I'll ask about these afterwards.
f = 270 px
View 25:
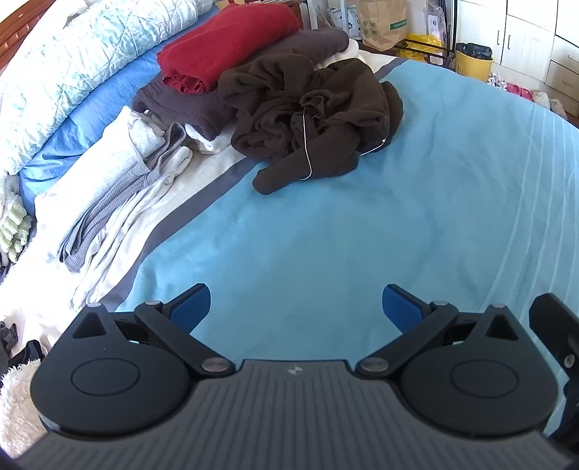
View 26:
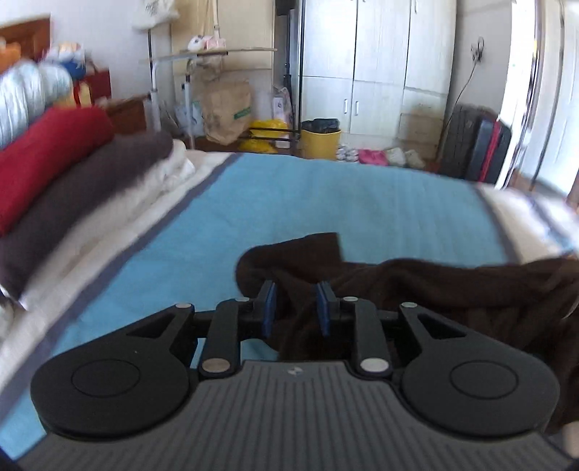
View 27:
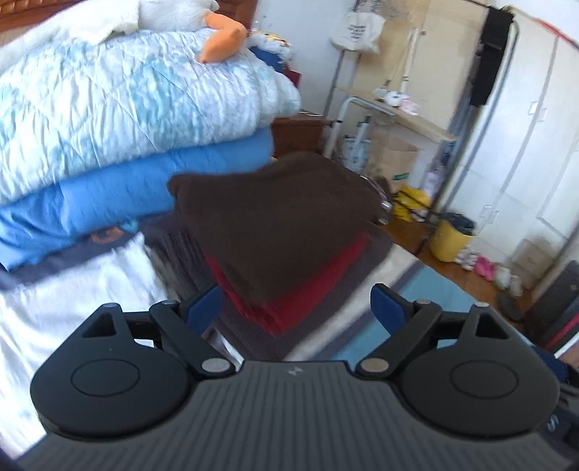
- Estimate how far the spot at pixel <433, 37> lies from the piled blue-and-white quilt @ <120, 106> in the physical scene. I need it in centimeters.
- roughly 192.2 centimeters
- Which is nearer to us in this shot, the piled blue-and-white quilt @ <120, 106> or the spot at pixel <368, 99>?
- the piled blue-and-white quilt @ <120, 106>
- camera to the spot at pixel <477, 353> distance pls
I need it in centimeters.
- roughly 5.7 centimeters
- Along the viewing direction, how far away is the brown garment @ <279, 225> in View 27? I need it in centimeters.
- roughly 29.0 centimeters
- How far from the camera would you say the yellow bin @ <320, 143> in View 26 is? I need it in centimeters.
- roughly 141.9 centimeters
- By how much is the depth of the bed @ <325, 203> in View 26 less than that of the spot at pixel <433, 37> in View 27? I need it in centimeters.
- 90.3 centimeters
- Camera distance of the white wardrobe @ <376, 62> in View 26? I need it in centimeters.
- roughly 142.6 centimeters
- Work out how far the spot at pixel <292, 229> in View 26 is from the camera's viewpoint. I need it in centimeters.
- roughly 36.5 centimeters
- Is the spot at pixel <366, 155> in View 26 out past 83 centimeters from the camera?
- yes
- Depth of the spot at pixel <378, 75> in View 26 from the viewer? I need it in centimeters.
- roughly 147.5 centimeters
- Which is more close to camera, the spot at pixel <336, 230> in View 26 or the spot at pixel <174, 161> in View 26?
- the spot at pixel <336, 230> in View 26
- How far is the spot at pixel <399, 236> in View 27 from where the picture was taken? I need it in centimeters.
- roughly 155.4 centimeters
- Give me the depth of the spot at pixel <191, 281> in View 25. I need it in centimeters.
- roughly 23.2 centimeters
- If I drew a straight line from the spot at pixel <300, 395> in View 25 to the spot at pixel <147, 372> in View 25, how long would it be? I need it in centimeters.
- roughly 3.8 centimeters
